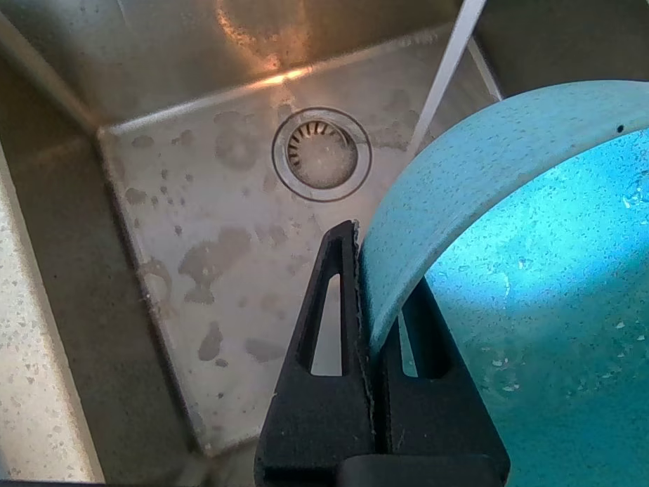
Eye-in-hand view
1. What sign is the teal bowl near (x=570, y=216)'s horizontal offset from centre if rightward counts as positive, negative or positive?
Positive.
2. To slide the teal bowl near (x=570, y=216) to the nearest side edge of the photo, which way should it move, left or right?
Right.
